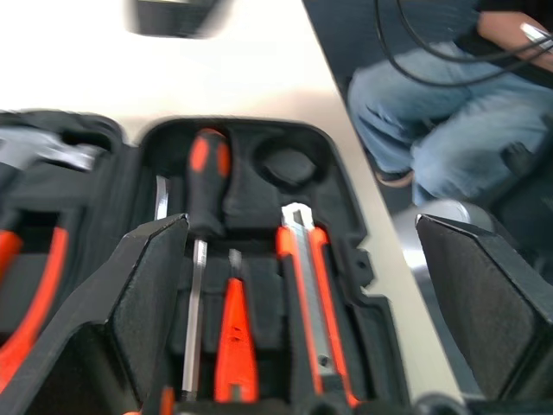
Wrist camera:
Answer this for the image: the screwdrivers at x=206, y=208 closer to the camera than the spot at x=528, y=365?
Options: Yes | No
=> No
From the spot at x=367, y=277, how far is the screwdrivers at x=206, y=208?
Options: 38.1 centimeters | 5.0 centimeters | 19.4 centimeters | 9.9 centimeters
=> 9.9 centimeters
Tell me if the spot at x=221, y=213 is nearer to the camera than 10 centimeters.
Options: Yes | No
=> No
